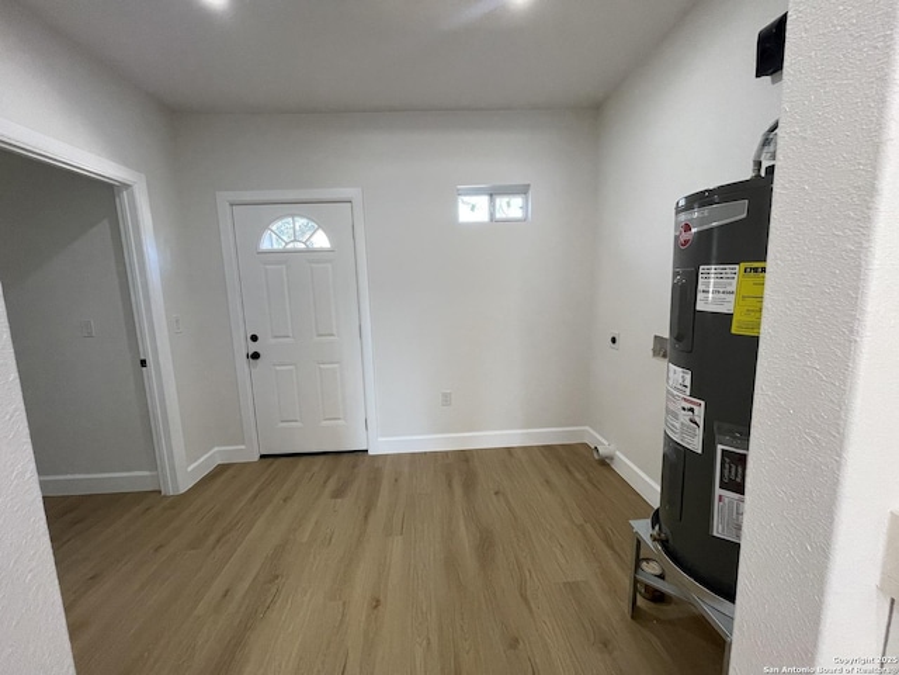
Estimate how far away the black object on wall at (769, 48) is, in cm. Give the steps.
Endpoints: (775, 18), (770, 77)
Physical size: about 20.8 cm
Apparent size = sqrt((775 - 770)^2 + (77 - 18)^2) = 59 px
Focal length: about 360 px
Depth = focal length * physical size / apparent size = 360 * 20.8 / 59 = 126.9 cm
